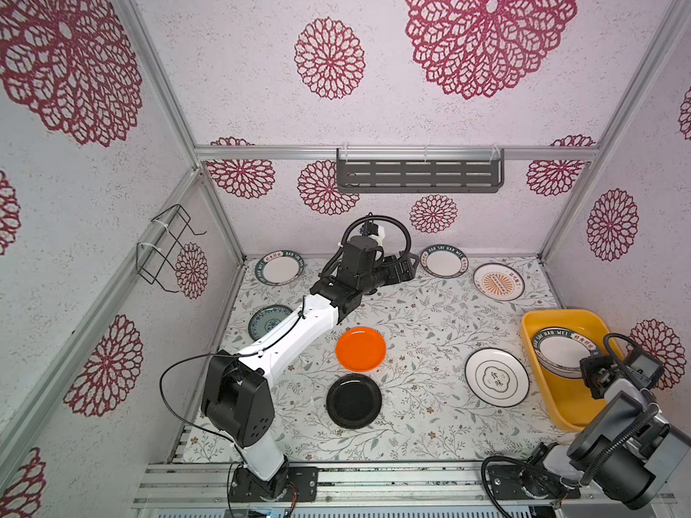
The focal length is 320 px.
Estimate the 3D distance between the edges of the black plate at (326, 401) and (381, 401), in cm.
15.1
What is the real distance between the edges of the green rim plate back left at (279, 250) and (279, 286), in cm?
17.0
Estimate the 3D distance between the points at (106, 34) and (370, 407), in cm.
102.7
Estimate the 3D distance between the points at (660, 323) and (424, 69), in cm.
85.5
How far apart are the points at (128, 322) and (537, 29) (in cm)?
115.5
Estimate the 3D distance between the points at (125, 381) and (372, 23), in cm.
98.3
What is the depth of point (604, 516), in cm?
72.9
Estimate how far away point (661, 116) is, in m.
0.775
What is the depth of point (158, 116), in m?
0.836
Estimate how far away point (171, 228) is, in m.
0.826
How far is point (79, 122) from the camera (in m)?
0.603
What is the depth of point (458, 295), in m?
1.135
